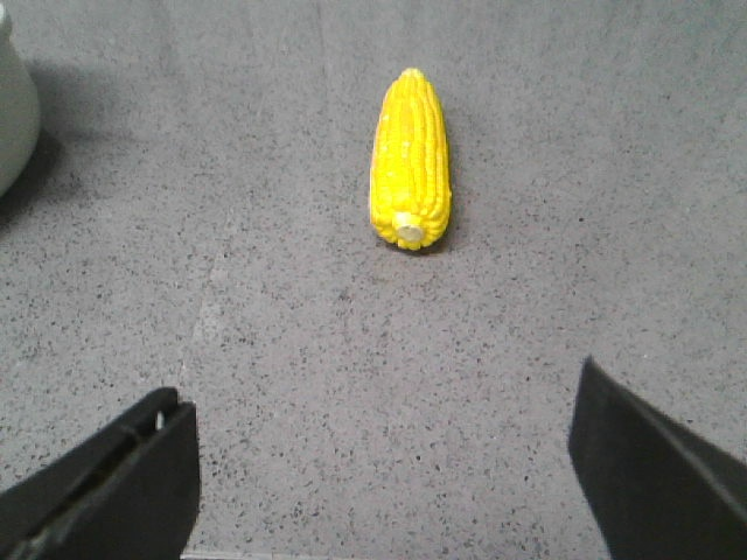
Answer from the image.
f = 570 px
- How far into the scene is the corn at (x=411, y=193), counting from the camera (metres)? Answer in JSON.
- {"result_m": 0.340}
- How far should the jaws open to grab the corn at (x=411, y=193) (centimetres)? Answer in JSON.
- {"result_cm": 4.9}
